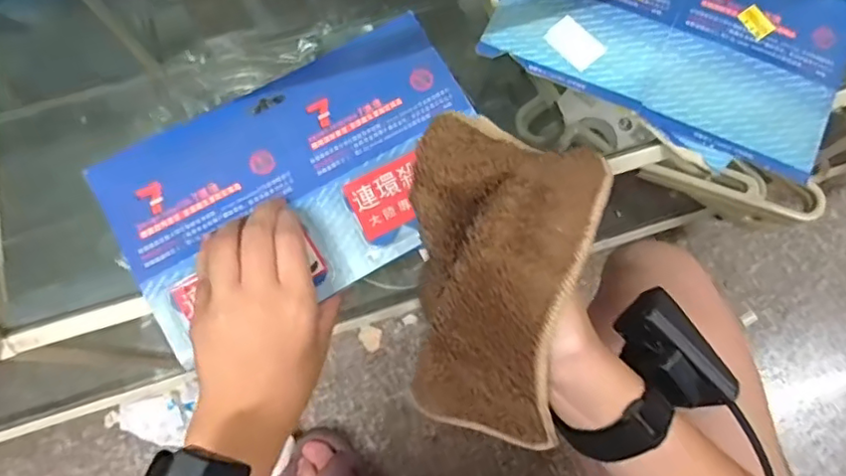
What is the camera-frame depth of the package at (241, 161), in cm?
38.4
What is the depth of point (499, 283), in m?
0.32
